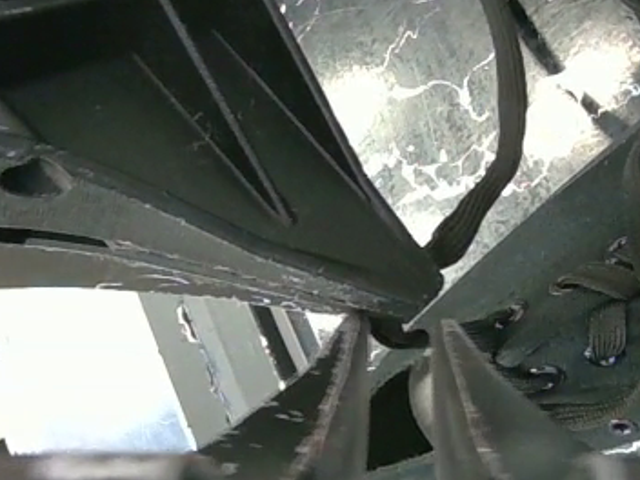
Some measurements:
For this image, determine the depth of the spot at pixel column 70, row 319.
I'd say 62.8 centimetres.

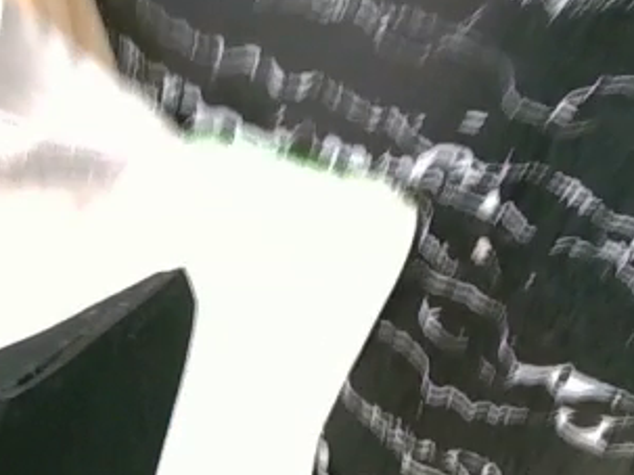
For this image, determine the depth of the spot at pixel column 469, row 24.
I'd say 37.0 centimetres.

